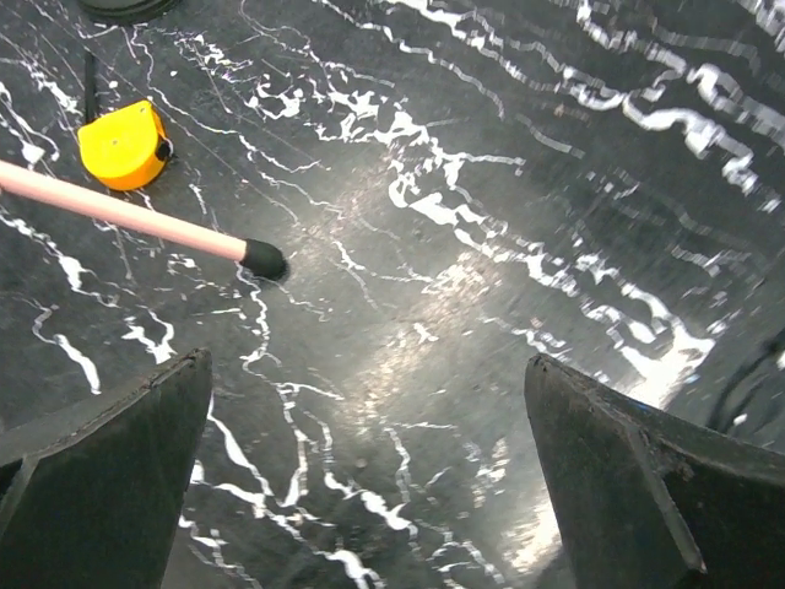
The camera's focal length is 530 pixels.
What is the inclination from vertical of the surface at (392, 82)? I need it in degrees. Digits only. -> 90
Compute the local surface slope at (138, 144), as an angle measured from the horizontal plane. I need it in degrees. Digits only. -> 3
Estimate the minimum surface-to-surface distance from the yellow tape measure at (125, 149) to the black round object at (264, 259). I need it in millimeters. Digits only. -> 101
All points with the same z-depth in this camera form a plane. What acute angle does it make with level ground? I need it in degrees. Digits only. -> 19
